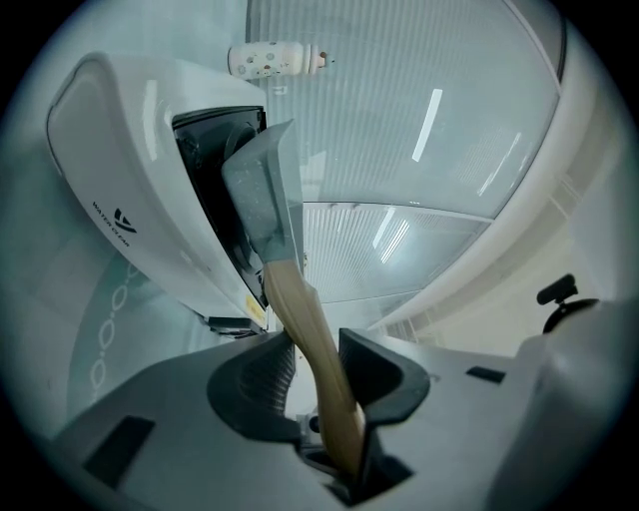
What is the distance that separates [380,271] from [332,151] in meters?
0.947

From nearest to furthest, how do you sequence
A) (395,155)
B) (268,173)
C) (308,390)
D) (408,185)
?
(268,173) → (395,155) → (408,185) → (308,390)

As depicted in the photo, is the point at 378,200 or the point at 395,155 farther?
the point at 378,200

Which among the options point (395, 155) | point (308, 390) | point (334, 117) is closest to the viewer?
point (334, 117)

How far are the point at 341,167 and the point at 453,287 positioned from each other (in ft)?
8.596

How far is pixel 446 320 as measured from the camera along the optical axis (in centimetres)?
210.4

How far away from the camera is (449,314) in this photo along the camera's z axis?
2091 millimetres

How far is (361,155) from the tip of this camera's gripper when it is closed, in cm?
53.7

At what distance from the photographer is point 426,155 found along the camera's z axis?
44.5 cm

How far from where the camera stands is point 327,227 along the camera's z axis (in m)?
0.694

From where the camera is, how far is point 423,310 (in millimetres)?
2773

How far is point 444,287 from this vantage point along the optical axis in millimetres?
1767

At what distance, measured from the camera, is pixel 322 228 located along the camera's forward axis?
27.42 inches

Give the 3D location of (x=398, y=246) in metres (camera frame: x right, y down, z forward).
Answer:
(0.501, -0.052, 0.892)

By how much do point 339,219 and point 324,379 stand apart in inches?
25.18

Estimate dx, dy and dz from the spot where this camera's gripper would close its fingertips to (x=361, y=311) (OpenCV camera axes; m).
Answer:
(0.587, 0.771, 1.907)

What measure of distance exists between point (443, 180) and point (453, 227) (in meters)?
0.469

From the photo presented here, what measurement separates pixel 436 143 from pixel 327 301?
4.728 ft

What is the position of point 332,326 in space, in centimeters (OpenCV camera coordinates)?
(23.8, 135.0, 261.2)

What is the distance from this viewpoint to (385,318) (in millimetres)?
2597

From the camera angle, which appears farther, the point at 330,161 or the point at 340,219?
the point at 340,219

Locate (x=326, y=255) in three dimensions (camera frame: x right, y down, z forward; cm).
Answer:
(4.0, 0.5, 86.5)

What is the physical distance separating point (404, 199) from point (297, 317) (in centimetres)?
71.7

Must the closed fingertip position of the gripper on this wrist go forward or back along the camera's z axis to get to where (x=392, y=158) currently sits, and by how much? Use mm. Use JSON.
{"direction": "forward", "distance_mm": 350}

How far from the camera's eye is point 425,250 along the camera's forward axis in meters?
0.978

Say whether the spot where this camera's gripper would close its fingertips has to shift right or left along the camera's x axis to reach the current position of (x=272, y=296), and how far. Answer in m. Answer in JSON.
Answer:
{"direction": "left", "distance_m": 0.038}

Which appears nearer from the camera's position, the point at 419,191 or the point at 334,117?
the point at 334,117
